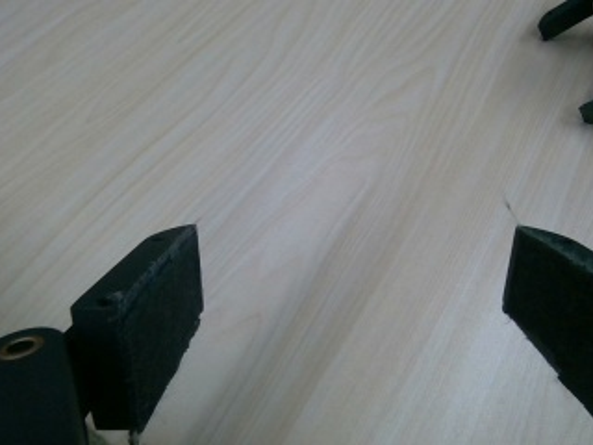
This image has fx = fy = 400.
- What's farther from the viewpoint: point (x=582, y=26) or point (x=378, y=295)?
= point (x=582, y=26)
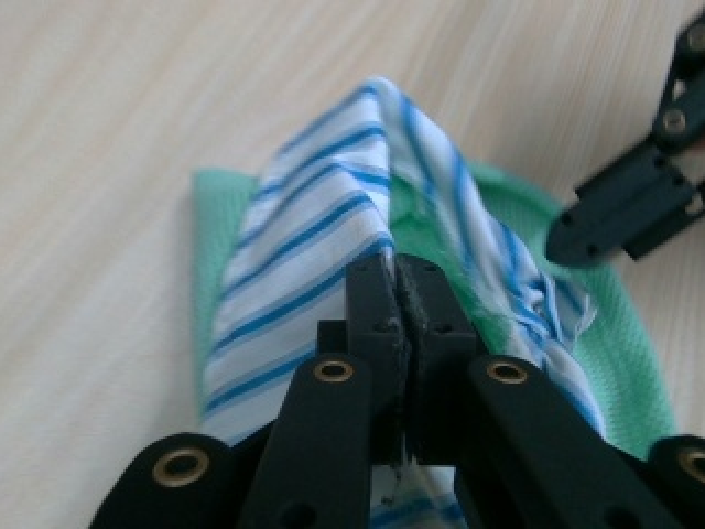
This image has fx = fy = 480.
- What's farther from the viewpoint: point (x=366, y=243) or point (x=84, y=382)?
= point (x=84, y=382)
